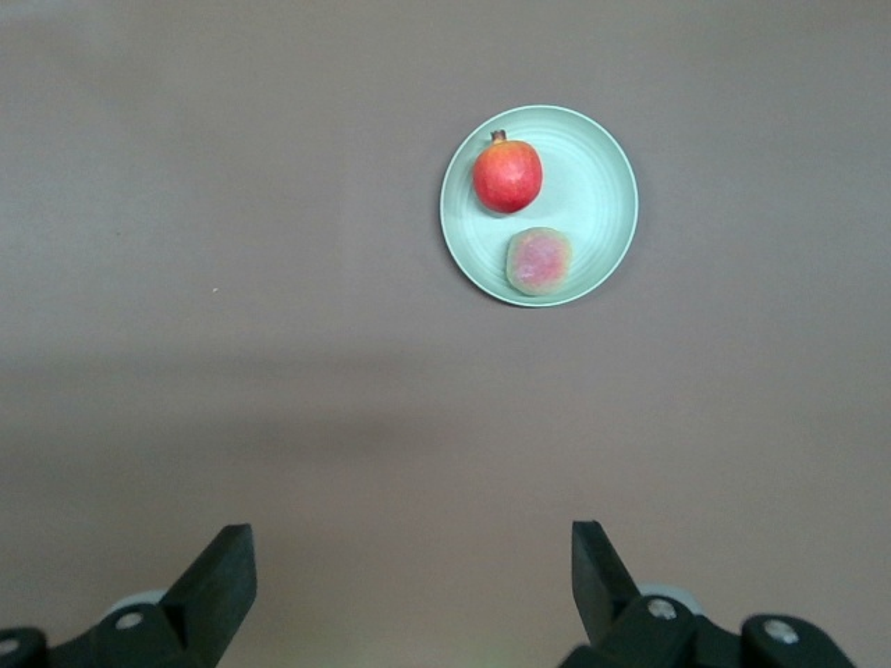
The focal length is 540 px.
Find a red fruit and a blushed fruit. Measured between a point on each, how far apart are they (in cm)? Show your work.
Red fruit: at (508, 166), depth ≈ 55.9 cm
Blushed fruit: at (539, 251), depth ≈ 57.4 cm
Offset across the image ≈ 9.3 cm
Depth offset = 57.4 − 55.9 = 1.5 cm
Total distance = √(offset across the image² + depth offset²) = √(9.3² + 1.5²) = 9.4 cm
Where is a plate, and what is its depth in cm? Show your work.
Position in the image: (586, 201)
Edges: (440, 206), (636, 206)
Apparent span = 636 − 440 = 196 px
Physical span ≈ 22.4 cm
Depth = focal length × physical span ÷ apparent span = 540 × 22.4 ÷ 196 = 61.7 cm
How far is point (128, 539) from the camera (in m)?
0.68
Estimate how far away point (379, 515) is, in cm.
67.4
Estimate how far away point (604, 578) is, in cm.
11.7
